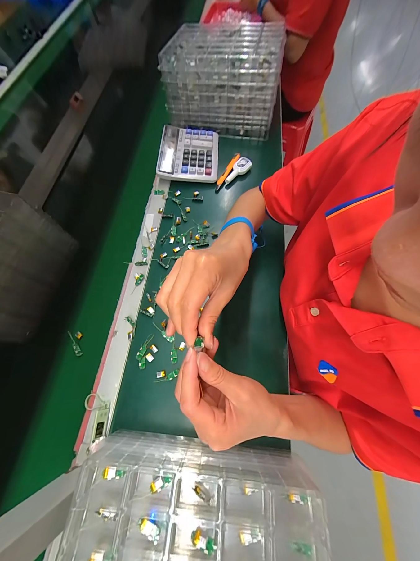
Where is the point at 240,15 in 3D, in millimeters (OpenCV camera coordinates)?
(130, -1129, 863)

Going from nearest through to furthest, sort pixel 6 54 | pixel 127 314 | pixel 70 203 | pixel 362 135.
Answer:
pixel 362 135 < pixel 127 314 < pixel 6 54 < pixel 70 203

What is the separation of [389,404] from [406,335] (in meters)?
0.080

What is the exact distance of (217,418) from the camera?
0.573 feet

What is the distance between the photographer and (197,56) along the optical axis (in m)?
0.480

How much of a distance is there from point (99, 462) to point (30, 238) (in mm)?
395

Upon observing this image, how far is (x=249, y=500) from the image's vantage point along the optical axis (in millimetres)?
253

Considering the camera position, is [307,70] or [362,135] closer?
[362,135]

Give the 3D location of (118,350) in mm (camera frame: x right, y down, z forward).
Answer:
(-179, 137, 394)

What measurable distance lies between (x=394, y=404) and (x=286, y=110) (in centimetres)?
116.2

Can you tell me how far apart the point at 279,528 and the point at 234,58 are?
0.821 metres

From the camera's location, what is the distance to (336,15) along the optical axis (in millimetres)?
675

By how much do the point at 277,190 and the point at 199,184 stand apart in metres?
0.261

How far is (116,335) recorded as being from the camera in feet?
1.328

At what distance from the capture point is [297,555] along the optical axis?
23.3 cm

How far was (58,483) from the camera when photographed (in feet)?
0.907

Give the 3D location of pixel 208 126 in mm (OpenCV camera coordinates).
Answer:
(-5, -443, 582)

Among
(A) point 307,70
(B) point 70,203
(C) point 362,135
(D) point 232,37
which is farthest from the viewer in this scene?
(B) point 70,203

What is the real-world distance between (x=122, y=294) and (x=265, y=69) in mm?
606

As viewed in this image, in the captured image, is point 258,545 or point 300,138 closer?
point 258,545

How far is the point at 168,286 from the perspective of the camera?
0.674 ft

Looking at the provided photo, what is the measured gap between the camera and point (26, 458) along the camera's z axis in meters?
0.381

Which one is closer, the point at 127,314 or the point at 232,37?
the point at 127,314
